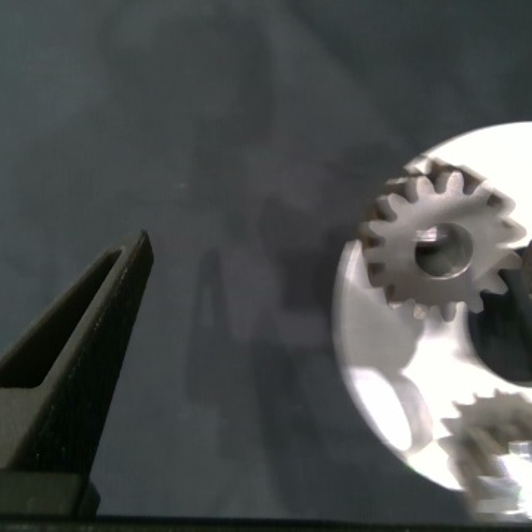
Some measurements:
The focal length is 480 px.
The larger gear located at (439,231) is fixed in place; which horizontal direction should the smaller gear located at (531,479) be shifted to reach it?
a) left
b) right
a
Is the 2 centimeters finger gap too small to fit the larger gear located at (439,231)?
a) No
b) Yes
b
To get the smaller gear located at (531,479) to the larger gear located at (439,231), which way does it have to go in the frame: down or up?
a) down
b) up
b
